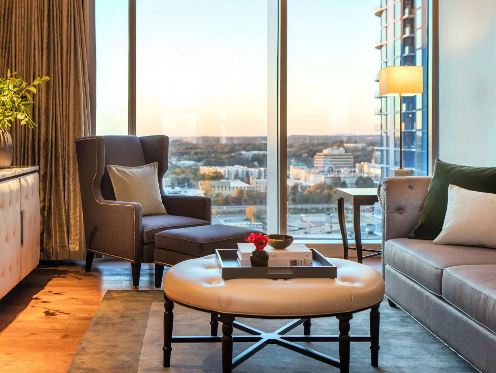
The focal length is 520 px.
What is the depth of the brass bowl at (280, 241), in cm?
229.7
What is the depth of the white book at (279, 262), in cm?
219.1
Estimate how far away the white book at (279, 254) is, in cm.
219.9
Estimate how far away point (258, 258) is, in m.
2.148
